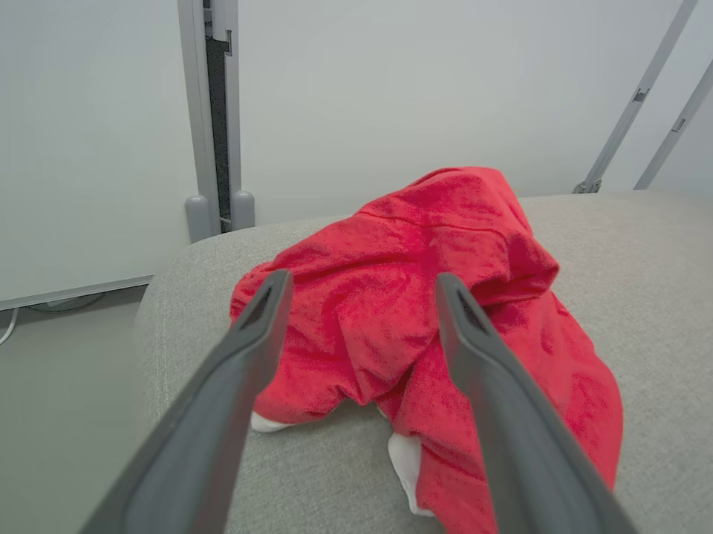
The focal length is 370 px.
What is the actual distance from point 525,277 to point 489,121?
71.8 centimetres

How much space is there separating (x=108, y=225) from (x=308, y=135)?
14.69 inches

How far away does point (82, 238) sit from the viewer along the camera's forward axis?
60.3cm

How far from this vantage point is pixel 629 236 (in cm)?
47.3

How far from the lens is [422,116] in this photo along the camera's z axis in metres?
0.720

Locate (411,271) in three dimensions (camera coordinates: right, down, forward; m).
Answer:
(0.031, 0.002, 0.205)

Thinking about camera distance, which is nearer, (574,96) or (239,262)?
(239,262)

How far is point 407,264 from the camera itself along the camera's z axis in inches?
8.14

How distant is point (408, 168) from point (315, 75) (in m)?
0.288

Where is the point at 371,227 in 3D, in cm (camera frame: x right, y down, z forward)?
(0.9, -2.3, 21.3)

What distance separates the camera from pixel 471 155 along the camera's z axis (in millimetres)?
837

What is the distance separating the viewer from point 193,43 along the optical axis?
0.505 meters

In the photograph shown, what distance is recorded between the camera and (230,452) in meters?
0.067

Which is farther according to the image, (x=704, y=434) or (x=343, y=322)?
(x=704, y=434)

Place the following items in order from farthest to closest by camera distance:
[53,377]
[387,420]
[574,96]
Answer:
[574,96] → [53,377] → [387,420]

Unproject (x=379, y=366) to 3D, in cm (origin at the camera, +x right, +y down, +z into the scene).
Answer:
(1.1, 5.1, 18.7)

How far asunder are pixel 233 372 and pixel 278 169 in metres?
0.652

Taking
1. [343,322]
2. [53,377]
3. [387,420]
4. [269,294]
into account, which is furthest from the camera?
[53,377]

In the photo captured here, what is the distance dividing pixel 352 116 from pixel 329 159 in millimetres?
93

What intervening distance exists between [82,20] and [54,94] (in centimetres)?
10.3

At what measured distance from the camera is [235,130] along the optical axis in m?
0.605

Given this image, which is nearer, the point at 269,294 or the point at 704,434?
the point at 269,294

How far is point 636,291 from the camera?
36.8 cm
